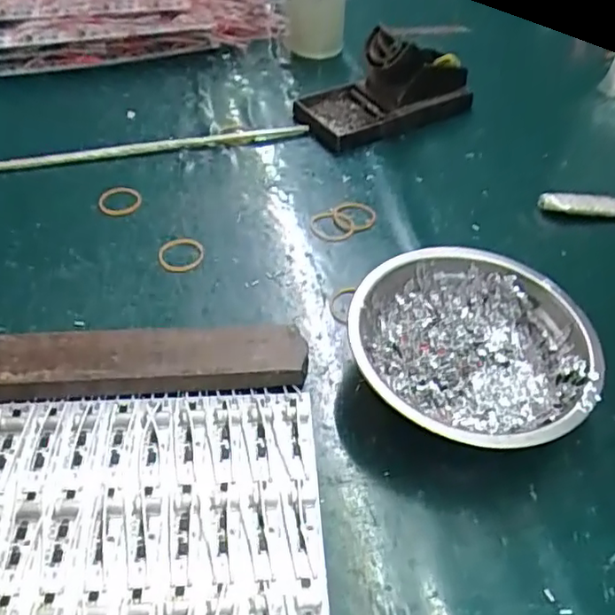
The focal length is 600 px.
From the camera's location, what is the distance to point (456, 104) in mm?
484

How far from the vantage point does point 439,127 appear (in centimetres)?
47.9

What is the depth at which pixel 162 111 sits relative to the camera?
519 mm

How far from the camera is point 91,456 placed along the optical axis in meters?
0.299

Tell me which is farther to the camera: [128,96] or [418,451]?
[128,96]

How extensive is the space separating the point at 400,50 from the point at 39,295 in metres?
0.311

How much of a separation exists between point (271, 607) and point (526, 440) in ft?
0.433

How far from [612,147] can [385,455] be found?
1.536ft

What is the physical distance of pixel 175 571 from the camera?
262 mm

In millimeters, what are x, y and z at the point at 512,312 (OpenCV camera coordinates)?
(117, 3, 341)

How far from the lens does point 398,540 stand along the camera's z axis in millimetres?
277

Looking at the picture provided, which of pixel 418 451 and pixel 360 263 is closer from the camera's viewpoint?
pixel 418 451

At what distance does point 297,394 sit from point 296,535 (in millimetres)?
76

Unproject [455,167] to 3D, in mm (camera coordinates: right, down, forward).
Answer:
(111, -104, 447)

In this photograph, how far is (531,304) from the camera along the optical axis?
33.8 centimetres

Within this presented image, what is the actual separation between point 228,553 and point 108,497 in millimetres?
64

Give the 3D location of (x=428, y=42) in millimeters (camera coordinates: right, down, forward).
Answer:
(89, -196, 443)

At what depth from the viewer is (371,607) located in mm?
257

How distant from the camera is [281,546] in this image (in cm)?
27.0

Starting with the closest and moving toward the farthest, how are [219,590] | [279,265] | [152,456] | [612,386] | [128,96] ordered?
[219,590]
[152,456]
[612,386]
[279,265]
[128,96]

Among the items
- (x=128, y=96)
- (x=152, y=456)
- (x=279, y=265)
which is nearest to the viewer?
(x=152, y=456)

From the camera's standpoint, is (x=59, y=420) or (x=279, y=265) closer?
(x=59, y=420)

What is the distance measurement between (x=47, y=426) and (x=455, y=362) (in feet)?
0.715
